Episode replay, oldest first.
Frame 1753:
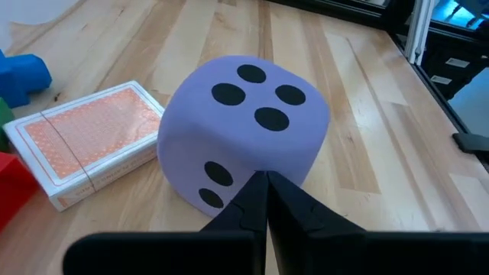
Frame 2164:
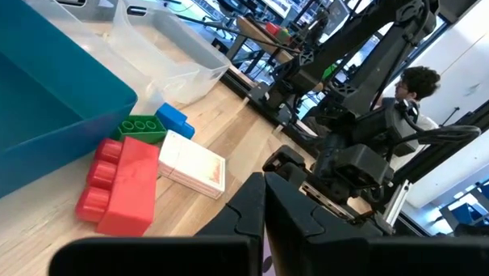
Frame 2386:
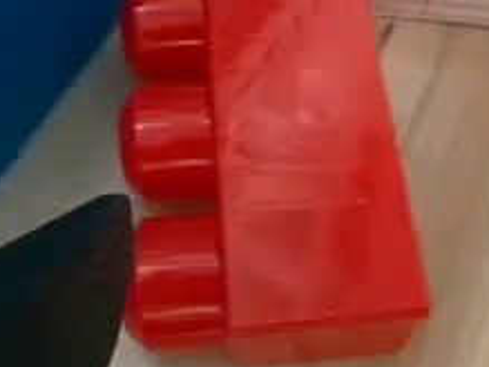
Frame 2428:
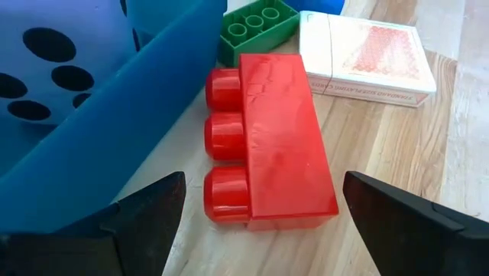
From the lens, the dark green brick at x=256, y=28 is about 174 mm away.
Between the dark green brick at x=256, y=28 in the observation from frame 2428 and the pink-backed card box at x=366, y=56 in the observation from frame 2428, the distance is 80 mm.
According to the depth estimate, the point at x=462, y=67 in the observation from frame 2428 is 201 mm from the camera.
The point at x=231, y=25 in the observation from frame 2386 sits 161 mm from the camera.
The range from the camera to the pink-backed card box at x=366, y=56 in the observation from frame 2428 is 170 mm.
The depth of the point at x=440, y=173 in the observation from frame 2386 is 180 mm.
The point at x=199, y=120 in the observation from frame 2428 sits 160 mm from the camera.
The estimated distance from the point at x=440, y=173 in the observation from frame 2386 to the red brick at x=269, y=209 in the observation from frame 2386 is 59 mm.
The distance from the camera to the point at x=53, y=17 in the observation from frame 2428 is 93 mm.
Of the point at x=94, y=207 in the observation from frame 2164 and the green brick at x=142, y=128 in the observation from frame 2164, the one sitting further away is the green brick at x=142, y=128 in the observation from frame 2164.
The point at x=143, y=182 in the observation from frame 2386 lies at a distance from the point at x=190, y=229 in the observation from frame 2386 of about 19 mm.
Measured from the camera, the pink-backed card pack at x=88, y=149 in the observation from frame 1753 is 157 mm away.
